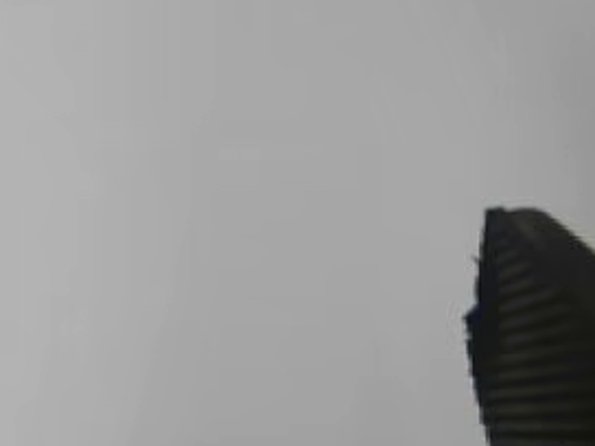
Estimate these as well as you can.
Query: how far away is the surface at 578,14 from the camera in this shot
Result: around 0.435 meters
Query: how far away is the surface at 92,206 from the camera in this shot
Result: around 0.393 meters
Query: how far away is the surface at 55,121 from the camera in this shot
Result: around 0.409 meters
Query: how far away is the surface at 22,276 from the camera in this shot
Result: around 0.380 meters
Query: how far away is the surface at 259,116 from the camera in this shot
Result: around 0.411 meters
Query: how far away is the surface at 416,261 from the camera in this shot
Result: around 0.384 meters
